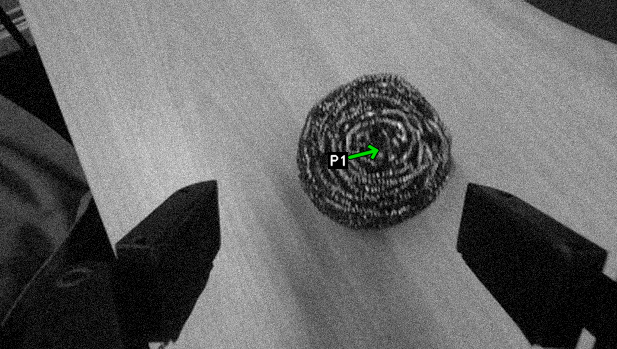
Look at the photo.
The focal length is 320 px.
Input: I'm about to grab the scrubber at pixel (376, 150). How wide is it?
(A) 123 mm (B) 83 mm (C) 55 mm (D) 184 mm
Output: C
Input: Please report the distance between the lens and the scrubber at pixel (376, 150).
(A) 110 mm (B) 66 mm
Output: A
